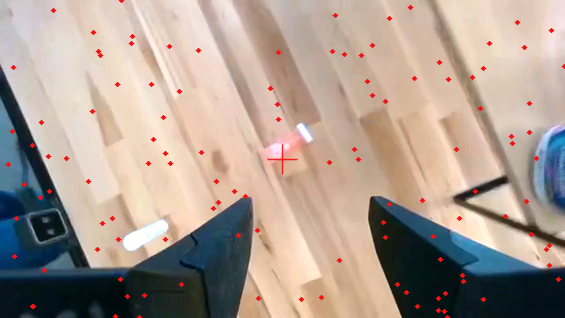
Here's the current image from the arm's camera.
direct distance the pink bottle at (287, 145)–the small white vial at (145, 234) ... 213 mm
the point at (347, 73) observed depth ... 378 mm
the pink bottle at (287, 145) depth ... 389 mm
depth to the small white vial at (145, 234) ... 354 mm
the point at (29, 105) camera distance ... 425 mm
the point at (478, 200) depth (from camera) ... 369 mm
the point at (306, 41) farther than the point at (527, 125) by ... 162 mm
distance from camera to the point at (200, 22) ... 395 mm
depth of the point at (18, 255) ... 373 mm
